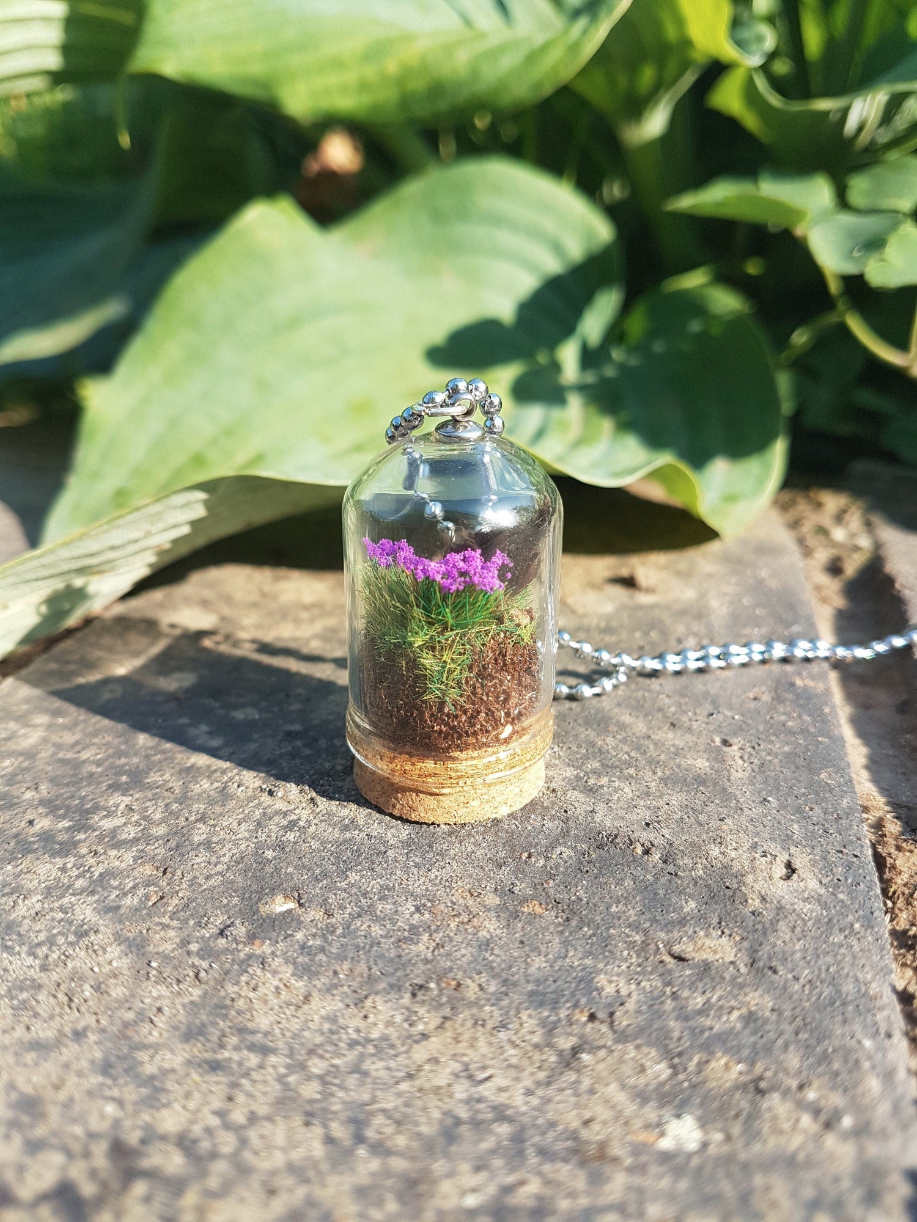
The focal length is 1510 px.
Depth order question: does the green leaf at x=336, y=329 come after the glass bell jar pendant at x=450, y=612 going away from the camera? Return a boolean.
true
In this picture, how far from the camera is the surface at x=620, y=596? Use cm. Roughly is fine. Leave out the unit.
19
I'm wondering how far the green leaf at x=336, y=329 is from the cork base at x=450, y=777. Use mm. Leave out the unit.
79
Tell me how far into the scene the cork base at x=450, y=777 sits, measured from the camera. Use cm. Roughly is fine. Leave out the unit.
14
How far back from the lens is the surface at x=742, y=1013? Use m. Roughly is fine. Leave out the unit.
0.13
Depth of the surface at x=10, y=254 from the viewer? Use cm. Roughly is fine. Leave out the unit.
23
